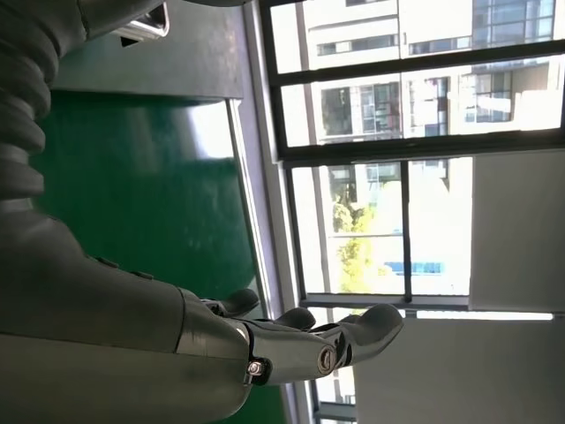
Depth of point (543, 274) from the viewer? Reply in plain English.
From where the picture was taken, point (543, 274) is about 1.15 meters away.
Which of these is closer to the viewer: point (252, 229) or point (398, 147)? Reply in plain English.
Of point (252, 229) and point (398, 147), nearest the camera position is point (252, 229).
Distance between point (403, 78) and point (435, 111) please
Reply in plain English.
The distance from point (403, 78) to point (435, 111) is 0.16 meters.
